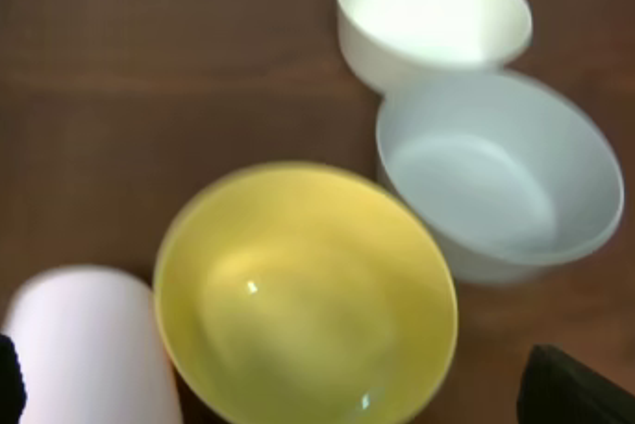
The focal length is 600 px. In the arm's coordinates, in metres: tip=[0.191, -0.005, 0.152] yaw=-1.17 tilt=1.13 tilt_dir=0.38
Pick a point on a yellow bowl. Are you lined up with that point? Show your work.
Yellow bowl: pixel (306, 293)
Where the gripper would land if lowered straight down: below the image
Error right in the image ≈ 0.029 m
Error up in the image ≈ 0.103 m
Image right, in the arm's axes = (cos(yaw), sin(yaw)) = (cos(-1.17), sin(-1.17)) = (0.390, -0.921)
Image up, in the arm's axes = (-sin(yaw), cos(yaw)) = (0.921, 0.390)
Move = error right × image right + error up × image up = 0.029 × (0.390, -0.921) + 0.103 × (0.921, 0.390) = (0.106, 0.013) m
Target = tip + move = (0.191, -0.005) + (0.106, 0.013) = (0.297, 0.008) m
Distance to move = √(0.106² + 0.013²) = 0.107 m
Lined up (within 0.02 m)? 0.107 ≥ 0.02, so no
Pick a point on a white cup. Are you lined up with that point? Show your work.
White cup: pixel (498, 160)
Where the gripper would land if lowered straight down: below the image
Error right in the image ≈ 0.142 m
Error up in the image ≈ 0.191 m
Image right, in the arm's axes = (cos(yaw), sin(yaw)) = (cos(-1.17), sin(-1.17)) = (0.390, -0.921)
Image up, in the arm's axes = (-sin(yaw), cos(yaw)) = (0.921, 0.390)
Move = error right × image right + error up × image up = 0.142 × (0.390, -0.921) + 0.191 × (0.921, 0.390) = (0.231, -0.056) m
Target = tip + move = (0.191, -0.005) + (0.231, -0.056) = (0.422, -0.061) m
Distance to move = √(0.231² + (-0.056)²) = 0.238 m
Lined up (within 0.02 m)? 0.238 ≥ 0.02, so no
